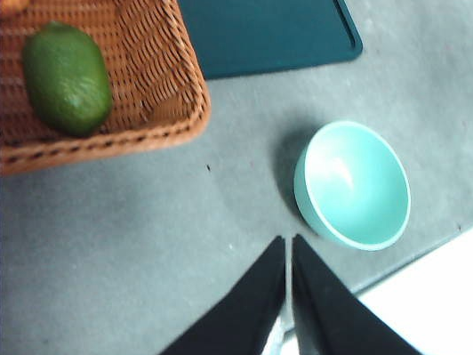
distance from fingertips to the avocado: 21.7 cm
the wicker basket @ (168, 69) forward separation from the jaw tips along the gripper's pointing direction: 22.2 cm
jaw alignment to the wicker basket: 9.8 cm left; 1.8 cm up
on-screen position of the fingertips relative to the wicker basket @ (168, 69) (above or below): below
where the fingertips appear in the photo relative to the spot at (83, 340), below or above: above
